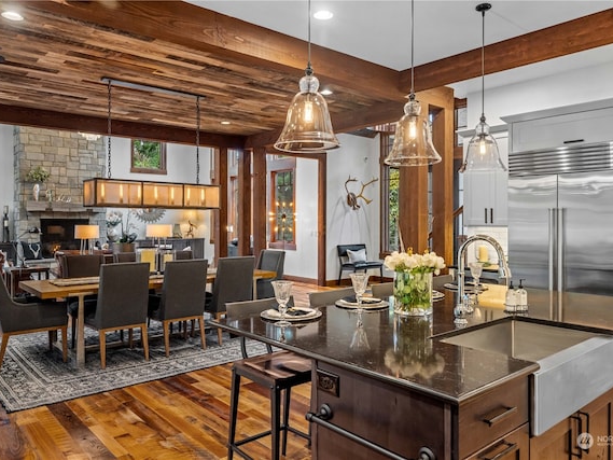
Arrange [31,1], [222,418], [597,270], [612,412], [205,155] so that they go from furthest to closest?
[205,155], [597,270], [222,418], [31,1], [612,412]

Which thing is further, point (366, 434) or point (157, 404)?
point (157, 404)

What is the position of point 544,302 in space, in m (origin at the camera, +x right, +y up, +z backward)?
(1.39, -0.42, -2.72)

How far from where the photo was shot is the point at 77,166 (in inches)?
464

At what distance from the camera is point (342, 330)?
2041 mm

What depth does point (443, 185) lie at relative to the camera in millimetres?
4927

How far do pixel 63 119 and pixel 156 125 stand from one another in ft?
4.12

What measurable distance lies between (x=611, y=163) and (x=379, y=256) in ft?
20.4

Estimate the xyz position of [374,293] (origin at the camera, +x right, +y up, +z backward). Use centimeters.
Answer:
(47, -44, -321)

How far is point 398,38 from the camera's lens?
366 cm

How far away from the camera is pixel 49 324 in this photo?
4.35 meters

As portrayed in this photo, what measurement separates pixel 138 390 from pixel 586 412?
3.16 meters

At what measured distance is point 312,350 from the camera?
1.71 metres

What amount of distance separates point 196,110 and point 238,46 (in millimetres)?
2840

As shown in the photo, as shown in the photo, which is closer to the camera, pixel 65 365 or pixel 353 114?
pixel 65 365

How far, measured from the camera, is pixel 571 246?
165 inches

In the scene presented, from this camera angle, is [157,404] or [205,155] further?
[205,155]

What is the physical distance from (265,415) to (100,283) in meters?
2.01

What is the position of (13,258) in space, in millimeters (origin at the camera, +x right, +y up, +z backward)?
(-6540, -626, -10546)

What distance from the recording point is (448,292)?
3.15 m

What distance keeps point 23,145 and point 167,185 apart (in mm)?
7437

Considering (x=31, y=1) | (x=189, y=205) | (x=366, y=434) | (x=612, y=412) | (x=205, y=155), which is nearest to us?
(x=366, y=434)

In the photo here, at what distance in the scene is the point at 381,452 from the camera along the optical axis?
1488 mm
